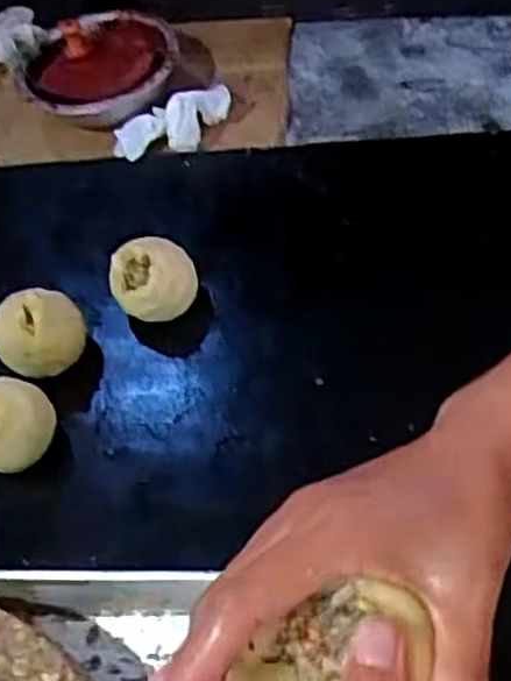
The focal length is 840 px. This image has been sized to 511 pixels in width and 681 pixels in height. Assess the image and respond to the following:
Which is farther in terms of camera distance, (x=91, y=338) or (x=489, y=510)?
(x=91, y=338)

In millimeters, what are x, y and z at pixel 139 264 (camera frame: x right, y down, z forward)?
(-101, -65, 787)

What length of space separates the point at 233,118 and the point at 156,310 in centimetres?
30.5

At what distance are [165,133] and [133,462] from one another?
39.6cm

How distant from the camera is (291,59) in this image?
1050 mm

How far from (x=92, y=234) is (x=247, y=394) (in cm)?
26.8

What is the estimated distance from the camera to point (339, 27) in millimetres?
1080

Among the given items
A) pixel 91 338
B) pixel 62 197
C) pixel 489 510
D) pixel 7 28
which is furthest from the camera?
pixel 7 28

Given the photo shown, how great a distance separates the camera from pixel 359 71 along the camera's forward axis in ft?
3.37

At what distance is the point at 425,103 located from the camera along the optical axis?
97.4cm

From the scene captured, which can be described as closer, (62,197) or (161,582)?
(161,582)

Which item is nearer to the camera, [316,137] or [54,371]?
[54,371]

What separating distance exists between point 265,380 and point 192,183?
0.876ft

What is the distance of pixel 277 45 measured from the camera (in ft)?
3.48

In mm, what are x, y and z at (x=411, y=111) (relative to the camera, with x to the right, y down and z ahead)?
(181, -259, 971)

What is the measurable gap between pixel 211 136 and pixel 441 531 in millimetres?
767

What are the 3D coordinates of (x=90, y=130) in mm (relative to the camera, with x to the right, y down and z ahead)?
(-176, -226, 986)

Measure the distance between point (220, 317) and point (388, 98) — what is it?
14.35 inches

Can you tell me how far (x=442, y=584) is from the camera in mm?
263

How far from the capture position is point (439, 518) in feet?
0.90

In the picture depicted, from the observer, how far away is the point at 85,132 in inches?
38.85

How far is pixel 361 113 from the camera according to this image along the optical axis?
0.97 m

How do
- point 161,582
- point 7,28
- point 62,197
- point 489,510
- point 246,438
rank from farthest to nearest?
point 7,28 > point 62,197 > point 246,438 > point 161,582 > point 489,510
